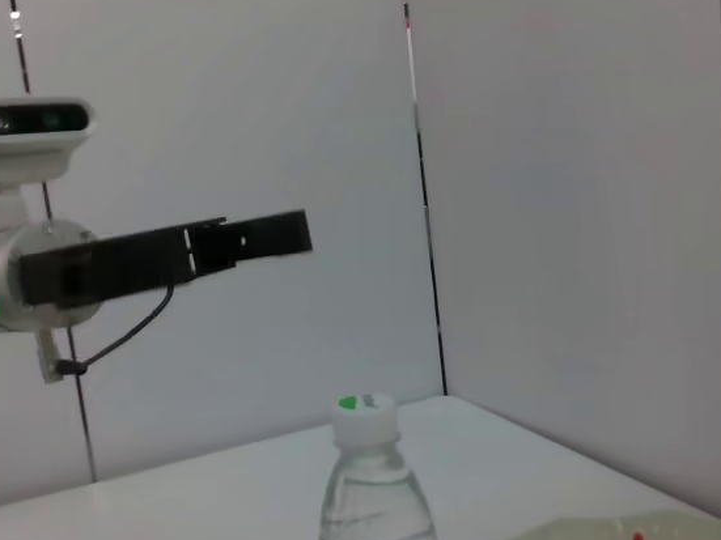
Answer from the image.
### What is the distance between the camera and the spot at [516, 185]?
77.7 centimeters

### Which of these two is further from the camera: the spot at [268, 303], the spot at [508, 509]?
the spot at [268, 303]

### is the spot at [236, 20] behind the spot at [628, 327] depth-wise
Answer yes or no.
yes

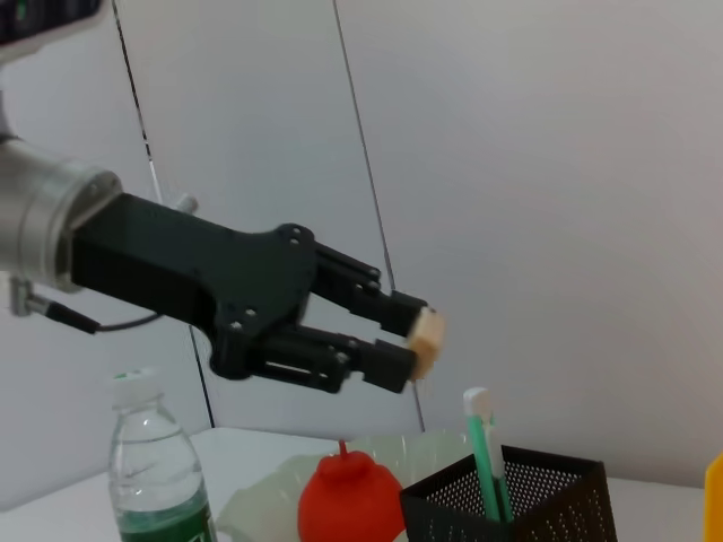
### What is the distance between the camera and the pale-green fruit plate at [266, 497]?
55.3 centimeters

### Which of these two is further from the camera: the green-and-white glue stick at [486, 446], the orange at [348, 492]?
the orange

### is the spot at [440, 114] behind the spot at [469, 492] depth-wise
Answer yes or no.
yes

